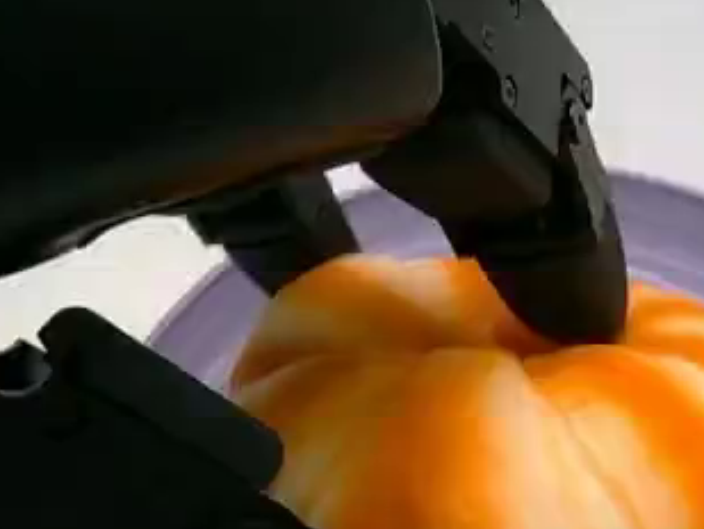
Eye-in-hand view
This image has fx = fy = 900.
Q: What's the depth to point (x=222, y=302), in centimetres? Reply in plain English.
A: In camera coordinates, point (x=222, y=302) has a depth of 23.8 cm.
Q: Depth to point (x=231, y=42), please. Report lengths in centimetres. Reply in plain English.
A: The z-distance from the camera to point (x=231, y=42) is 6.9 cm.
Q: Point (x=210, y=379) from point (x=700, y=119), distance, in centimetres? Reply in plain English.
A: The distance separating point (x=210, y=379) and point (x=700, y=119) is roughly 18.5 cm.
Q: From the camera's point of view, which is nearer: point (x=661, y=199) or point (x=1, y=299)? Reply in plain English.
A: Between point (x=1, y=299) and point (x=661, y=199), the nearer to the camera turns out to be point (x=661, y=199).
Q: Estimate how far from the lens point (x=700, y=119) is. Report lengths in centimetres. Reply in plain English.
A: Point (x=700, y=119) has a depth from the camera of 29.9 cm.
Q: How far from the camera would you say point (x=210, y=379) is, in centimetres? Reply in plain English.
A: The camera depth at point (x=210, y=379) is 23.6 cm.
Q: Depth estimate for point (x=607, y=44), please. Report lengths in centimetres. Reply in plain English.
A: From the viewpoint of this photo, point (x=607, y=44) is 33.4 cm away.
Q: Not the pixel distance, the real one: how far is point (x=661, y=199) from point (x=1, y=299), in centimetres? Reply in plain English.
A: As the crow flies, point (x=661, y=199) to point (x=1, y=299) is 19.8 cm.
